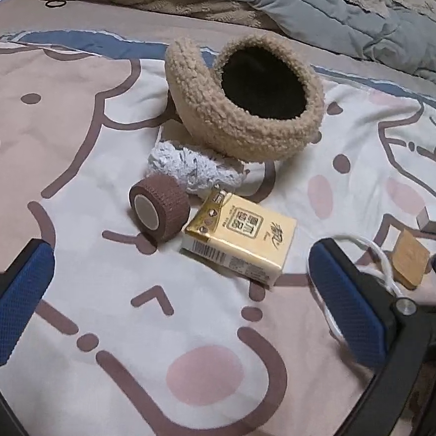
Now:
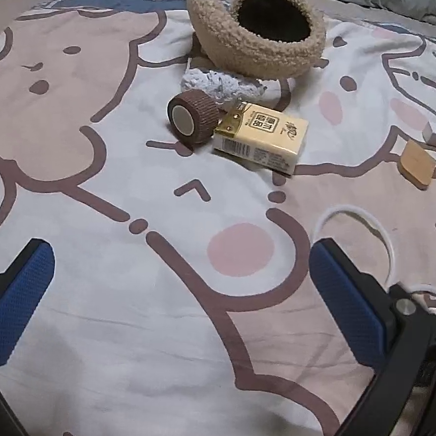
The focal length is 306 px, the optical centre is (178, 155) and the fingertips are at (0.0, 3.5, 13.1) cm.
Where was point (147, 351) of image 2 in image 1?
out of view
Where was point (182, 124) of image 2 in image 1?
[145, 217]
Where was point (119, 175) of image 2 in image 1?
[68, 274]
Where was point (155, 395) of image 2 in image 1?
out of view
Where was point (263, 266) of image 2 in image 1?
[229, 395]
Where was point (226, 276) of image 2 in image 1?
[187, 405]
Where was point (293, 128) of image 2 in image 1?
[278, 231]
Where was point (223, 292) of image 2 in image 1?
[183, 423]
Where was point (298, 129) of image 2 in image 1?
[285, 233]
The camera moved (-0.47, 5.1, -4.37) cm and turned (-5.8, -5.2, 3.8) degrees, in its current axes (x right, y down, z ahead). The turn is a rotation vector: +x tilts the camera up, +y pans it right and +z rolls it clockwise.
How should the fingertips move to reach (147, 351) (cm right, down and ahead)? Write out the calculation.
Match in image 1: out of view, so can't triangulate
Depth ≈ 15.5 cm
Right of the camera ≈ -1.9 cm
Down from the camera ≈ 11.8 cm
Offset = (right, down, depth) - fingertips = (-1.9, 11.8, 15.5) - (0.0, 3.5, 13.1) = (-1.9, 8.3, 2.4) cm
Would closing now pinch that exact spot? no
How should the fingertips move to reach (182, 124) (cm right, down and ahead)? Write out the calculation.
Match in image 1: (145, 217)
Lens distortion: small
Corrected for the turn = (145, 217) rotated by (5.8, 5.2, -3.8) degrees = (176, 186)
Disparity in y = 186 - 124 = 62 px
Pixels from centre = 186 - 155 = 31 px
Depth = (focal length × move down - pixels from centre × move ahead) / disparity = (306 × 5.1 - 31 × (-4.37)) / 62 = (1560.6 - (-135.47)) / 62 = 1696.07 / 62 = 27.4 cm
Right of the camera = (x - centre x) × depth / focal length = (182 - 178) × 27.4 / 306 = 0.4 cm
Down from the camera = (y - centre y) × depth / focal length = (124 - 155) × 27.4 / 306 = -2.8 cm
Offset = (right, down, depth) - fingertips = (0.4, -2.8, 27.4) - (0.0, 3.5, 13.1) = (0.4, -6.3, 14.3) cm
Would closing now pinch that exact spot? no
